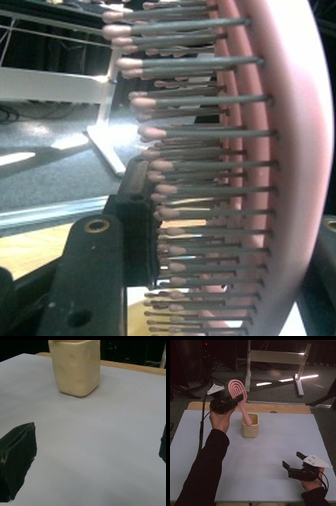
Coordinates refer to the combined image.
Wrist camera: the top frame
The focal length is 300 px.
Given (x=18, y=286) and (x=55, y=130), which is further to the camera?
(x=55, y=130)

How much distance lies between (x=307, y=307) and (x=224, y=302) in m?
0.02

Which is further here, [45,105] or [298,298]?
[45,105]

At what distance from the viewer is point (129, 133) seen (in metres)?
2.05

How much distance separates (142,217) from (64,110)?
2.13m

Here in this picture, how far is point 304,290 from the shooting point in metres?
0.07

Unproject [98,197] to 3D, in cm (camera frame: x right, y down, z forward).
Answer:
(-32.8, 14.3, 144.7)

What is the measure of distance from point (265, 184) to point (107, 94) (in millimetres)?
1727

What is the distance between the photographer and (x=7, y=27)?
147.9 cm

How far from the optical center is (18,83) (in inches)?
57.39

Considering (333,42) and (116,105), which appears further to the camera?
(116,105)

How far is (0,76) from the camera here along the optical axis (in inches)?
54.89

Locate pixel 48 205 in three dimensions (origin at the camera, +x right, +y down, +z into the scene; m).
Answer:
(-0.516, 0.160, 1.313)

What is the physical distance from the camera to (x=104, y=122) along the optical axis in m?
1.80

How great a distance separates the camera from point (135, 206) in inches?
3.29

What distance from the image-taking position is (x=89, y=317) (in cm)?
5.1

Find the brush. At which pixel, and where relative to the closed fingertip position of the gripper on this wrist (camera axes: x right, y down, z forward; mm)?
(266, 174), offset (10, -6, -49)

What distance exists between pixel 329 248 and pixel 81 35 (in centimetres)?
181.4
